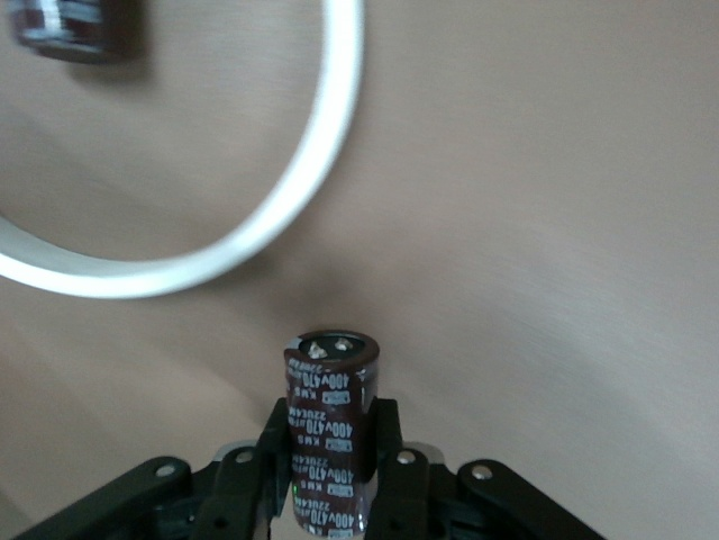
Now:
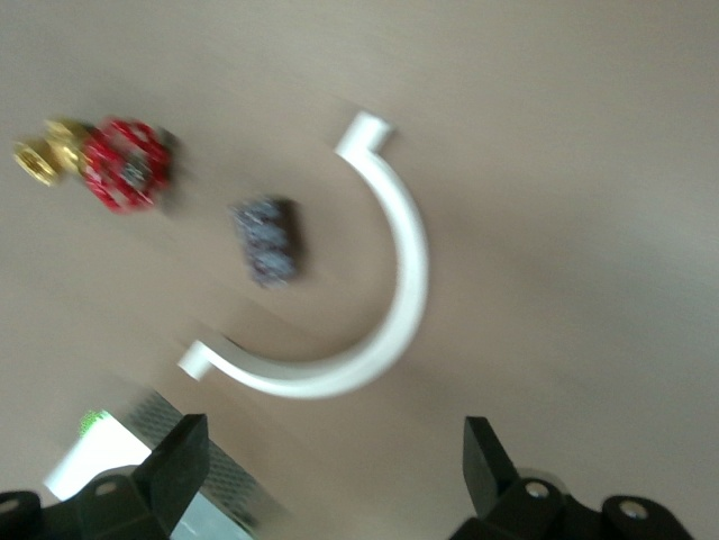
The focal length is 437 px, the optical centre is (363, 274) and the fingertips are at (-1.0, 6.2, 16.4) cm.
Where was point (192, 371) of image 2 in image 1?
out of view
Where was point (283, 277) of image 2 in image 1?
[81, 55]
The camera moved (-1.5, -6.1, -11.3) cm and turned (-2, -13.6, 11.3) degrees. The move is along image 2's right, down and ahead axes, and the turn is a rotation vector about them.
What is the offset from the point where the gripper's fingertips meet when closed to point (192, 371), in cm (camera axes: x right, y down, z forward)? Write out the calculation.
In image 1: out of view, so can't triangulate
Estimated depth: about 27.7 cm
Right of the camera = (x - centre x) * depth / focal length = (192 - 363) * 27.7 / 437 = -10.8 cm
Down from the camera = (y - centre y) * depth / focal length = (371 - 274) * 27.7 / 437 = 6.1 cm
Offset = (right, down, depth) - fingertips = (-10.8, 6.1, 27.7) - (-1.0, 6.2, 16.4) = (-9.8, -0.1, 11.3) cm
Would closing now pinch that exact spot? no
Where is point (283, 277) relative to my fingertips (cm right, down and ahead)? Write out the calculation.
In image 1: (81, 55)
Lens distortion: small
Without the rotation = (81, 55) rotated by (2, 13.6, -11.3) degrees = (174, 108)
Shift in y = 108 - 277 = -169 px
Pixels from centre = 108 - 274 = -166 px
Depth = (focal length * move down - pixels from centre * move ahead) / shift = (437 * (-6.1) - (-166) * (-11.3)) / (-169) = (-2665.7 - 1875.8) / (-169) = -4541.5 / (-169) = 26.9 cm
Right of the camera = (x - centre x) * depth / focal length = (283 - 363) * 26.9 / 437 = -4.9 cm
Down from the camera = (y - centre y) * depth / focal length = (277 - 274) * 26.9 / 437 = 0.2 cm
Offset = (right, down, depth) - fingertips = (-4.9, 0.2, 26.9) - (-1.0, 6.2, 16.4) = (-3.9, -6.0, 10.5) cm
Would closing now pinch that exact spot? no
